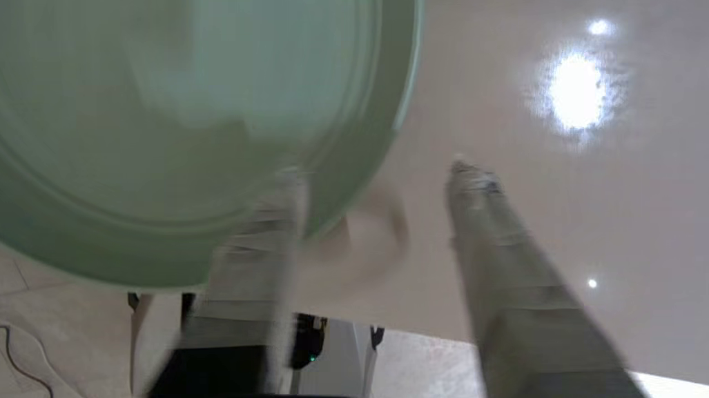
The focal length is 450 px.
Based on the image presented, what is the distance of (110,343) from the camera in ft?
4.568

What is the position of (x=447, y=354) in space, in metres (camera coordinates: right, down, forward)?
(0.272, 0.458, 1.298)

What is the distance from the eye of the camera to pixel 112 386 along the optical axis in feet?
4.787

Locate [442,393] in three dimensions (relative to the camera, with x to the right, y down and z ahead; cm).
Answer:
(27.0, 59.5, 134.9)

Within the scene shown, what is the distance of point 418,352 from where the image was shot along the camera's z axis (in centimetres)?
129.5

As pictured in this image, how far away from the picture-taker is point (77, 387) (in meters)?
1.457

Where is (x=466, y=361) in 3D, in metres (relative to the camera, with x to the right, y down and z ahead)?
(0.330, 0.481, 1.306)

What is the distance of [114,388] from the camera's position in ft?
4.795

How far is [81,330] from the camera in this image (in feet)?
4.488

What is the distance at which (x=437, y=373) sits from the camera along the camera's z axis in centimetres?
132.4

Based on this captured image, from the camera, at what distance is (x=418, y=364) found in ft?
4.304

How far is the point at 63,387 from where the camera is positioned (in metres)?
1.459
